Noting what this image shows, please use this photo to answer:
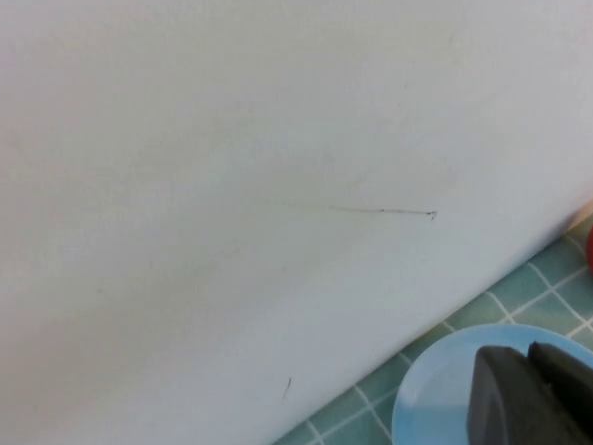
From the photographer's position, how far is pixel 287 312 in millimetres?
327

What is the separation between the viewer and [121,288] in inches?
8.76

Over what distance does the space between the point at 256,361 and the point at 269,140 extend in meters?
0.176

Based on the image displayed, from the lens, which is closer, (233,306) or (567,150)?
(233,306)

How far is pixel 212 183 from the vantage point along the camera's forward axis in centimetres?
21.0

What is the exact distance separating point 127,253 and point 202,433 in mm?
212

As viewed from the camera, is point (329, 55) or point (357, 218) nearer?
point (329, 55)

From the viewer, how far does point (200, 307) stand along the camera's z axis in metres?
0.267

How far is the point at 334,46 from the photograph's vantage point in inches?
7.77

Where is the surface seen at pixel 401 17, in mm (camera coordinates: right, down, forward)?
(35, -69, 208)

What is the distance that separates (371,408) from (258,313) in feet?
0.816

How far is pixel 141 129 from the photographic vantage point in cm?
17.4

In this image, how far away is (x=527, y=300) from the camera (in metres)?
0.540

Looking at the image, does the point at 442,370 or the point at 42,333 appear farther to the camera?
the point at 442,370

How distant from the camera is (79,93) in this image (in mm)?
154

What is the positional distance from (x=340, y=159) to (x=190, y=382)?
149 mm

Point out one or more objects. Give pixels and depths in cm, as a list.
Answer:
- plate [433, 410]: 50.2 cm

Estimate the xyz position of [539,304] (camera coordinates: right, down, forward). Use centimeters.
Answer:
(21.2, 7.2, 53.6)
